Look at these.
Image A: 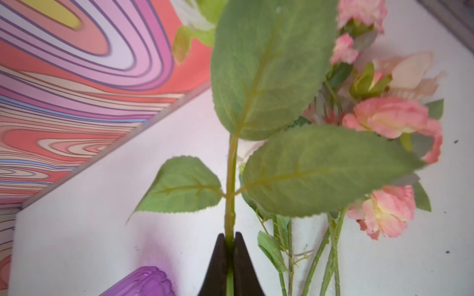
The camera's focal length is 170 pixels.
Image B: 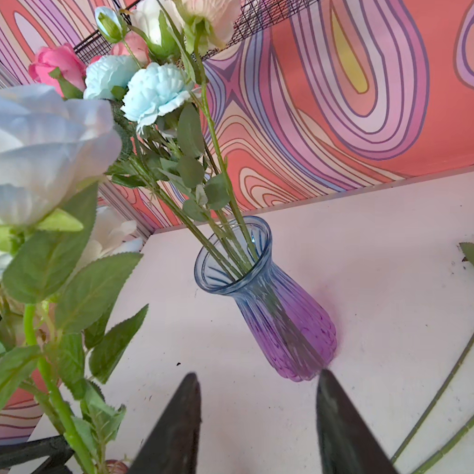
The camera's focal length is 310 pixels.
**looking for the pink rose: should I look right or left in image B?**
left

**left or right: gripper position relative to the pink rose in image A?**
left

